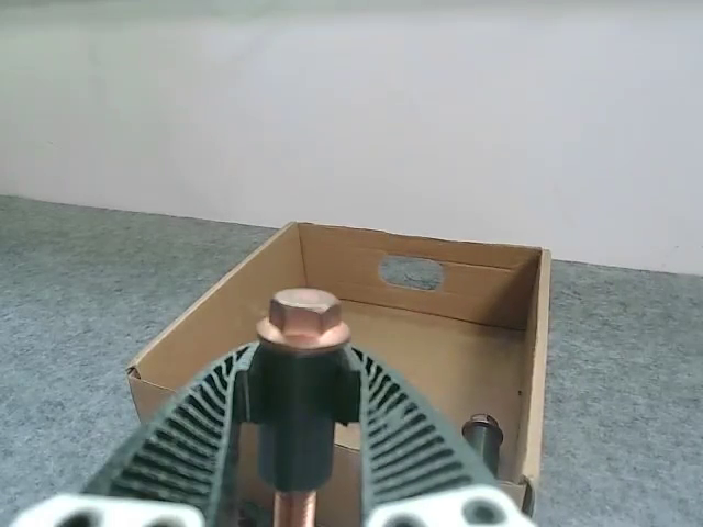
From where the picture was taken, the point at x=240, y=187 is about 54 centimetres away.
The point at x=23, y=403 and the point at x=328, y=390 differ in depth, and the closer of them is the point at x=328, y=390.
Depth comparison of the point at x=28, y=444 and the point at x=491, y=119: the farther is the point at x=491, y=119.
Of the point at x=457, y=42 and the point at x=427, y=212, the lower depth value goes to the point at x=457, y=42.
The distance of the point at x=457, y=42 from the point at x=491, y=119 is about 7 centimetres.
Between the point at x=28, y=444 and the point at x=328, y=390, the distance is 26 centimetres.
